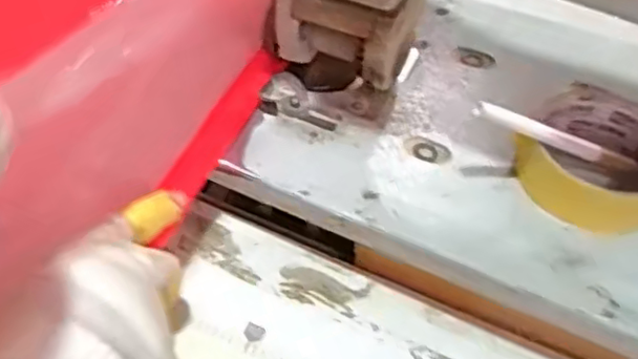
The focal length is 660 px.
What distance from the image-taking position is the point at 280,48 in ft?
1.356

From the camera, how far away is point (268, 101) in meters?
0.414

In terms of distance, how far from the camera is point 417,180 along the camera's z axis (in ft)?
1.283

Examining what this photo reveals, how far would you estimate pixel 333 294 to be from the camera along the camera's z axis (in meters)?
0.394

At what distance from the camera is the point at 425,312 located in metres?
0.397

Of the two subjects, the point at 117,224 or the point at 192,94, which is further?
the point at 192,94

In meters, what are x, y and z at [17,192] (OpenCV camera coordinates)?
(-0.164, 0.007, 0.337)

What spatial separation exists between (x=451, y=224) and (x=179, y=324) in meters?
0.162

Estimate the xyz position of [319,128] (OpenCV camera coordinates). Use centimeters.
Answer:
(-0.1, -3.1, 41.1)

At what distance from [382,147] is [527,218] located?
8.9 centimetres

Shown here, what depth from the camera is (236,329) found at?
37.2cm

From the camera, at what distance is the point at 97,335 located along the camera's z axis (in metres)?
0.265

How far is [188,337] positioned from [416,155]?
172mm

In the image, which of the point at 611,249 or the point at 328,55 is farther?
the point at 328,55

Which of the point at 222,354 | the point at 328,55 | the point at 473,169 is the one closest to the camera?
the point at 222,354

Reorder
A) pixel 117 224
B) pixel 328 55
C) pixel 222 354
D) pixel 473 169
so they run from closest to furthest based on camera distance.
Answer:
pixel 117 224, pixel 222 354, pixel 473 169, pixel 328 55

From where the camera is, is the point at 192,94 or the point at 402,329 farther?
the point at 192,94

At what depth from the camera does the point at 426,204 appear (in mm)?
380

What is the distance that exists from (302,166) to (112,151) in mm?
113

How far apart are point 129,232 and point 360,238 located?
0.423ft

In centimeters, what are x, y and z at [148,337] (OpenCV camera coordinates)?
(-7.5, 6.9, 27.9)

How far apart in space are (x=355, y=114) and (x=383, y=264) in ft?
0.310

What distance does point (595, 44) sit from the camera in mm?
481
